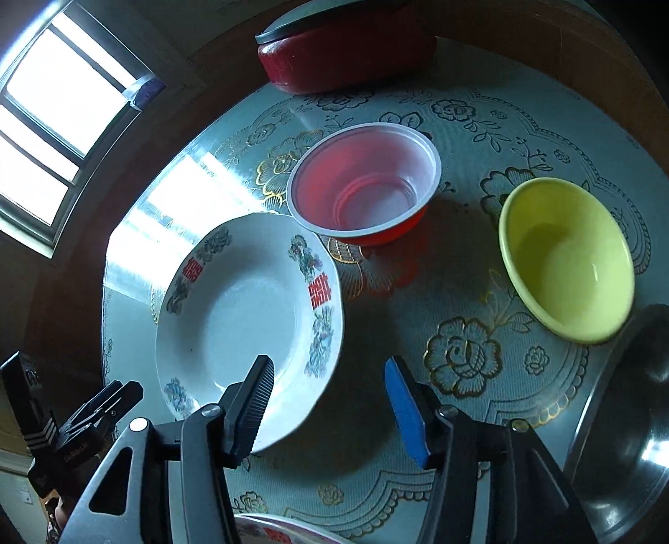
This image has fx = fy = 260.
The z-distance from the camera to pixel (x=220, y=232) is 23.0 cm.
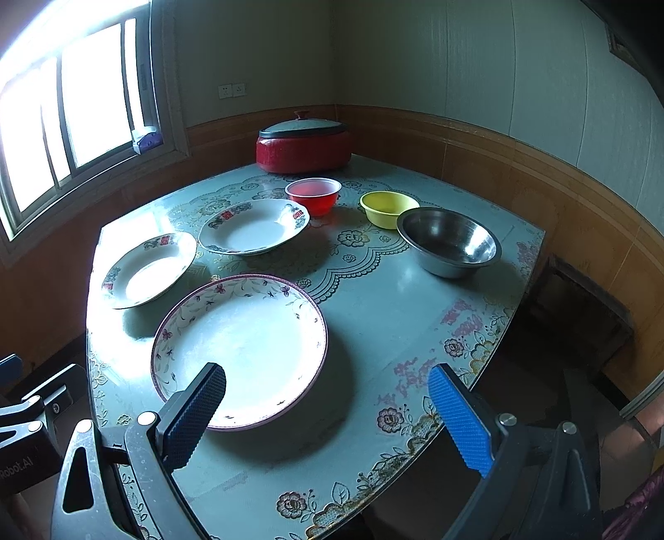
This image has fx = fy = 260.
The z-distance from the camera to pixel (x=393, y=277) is 37.0 cm.
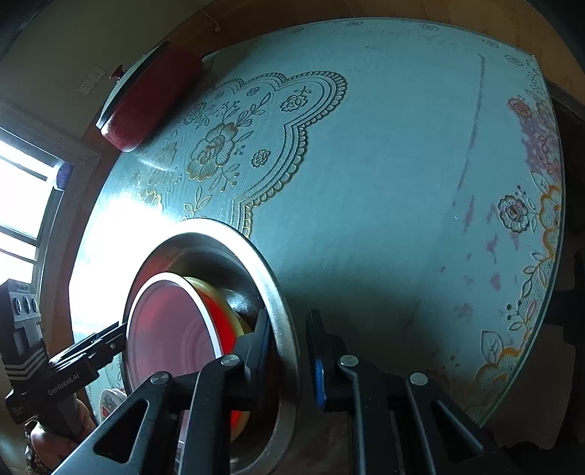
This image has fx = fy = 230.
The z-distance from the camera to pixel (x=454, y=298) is 10.4 cm.
